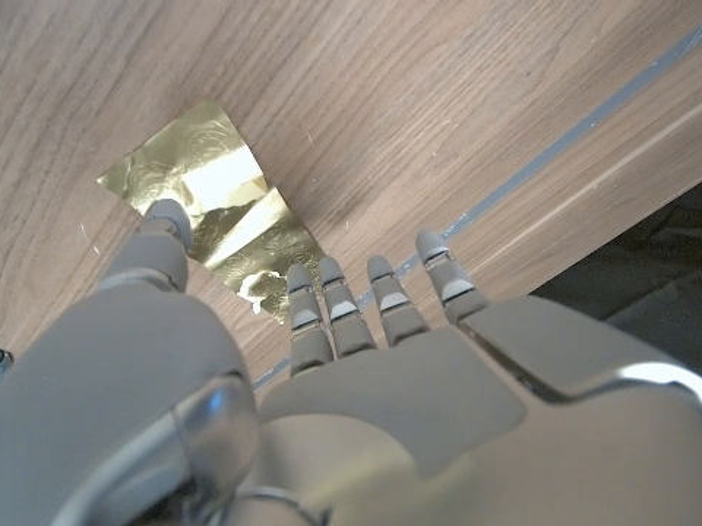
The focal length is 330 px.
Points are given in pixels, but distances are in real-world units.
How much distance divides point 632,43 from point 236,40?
0.920 feet

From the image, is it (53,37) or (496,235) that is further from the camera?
(496,235)

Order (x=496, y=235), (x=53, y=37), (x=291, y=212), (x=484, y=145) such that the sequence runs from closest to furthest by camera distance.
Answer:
(x=53, y=37) → (x=291, y=212) → (x=484, y=145) → (x=496, y=235)

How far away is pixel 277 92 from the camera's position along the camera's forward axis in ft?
0.590

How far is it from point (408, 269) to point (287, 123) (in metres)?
0.209

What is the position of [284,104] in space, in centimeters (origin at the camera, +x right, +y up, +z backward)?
(-3.9, 8.4, -18.6)

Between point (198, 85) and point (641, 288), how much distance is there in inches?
22.88

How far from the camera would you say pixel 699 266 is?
46.7 cm

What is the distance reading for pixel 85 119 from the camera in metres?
0.148

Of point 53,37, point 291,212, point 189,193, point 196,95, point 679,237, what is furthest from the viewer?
point 679,237

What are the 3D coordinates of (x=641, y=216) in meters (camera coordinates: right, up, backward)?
(0.379, 0.055, -0.482)

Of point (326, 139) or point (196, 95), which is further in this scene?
point (326, 139)

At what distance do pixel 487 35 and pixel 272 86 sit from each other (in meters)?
0.134

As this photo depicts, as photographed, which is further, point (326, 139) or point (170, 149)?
point (326, 139)

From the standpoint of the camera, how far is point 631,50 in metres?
0.267

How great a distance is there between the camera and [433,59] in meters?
0.206

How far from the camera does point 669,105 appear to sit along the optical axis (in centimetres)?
33.3

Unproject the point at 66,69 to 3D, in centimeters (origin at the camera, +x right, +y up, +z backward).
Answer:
(-12.8, 8.0, -13.4)

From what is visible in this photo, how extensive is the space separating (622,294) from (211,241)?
54.6 centimetres

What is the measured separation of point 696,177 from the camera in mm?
460

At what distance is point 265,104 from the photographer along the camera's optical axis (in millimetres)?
181

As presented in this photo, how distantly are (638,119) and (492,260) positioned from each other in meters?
0.169

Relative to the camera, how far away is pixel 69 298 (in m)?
0.213
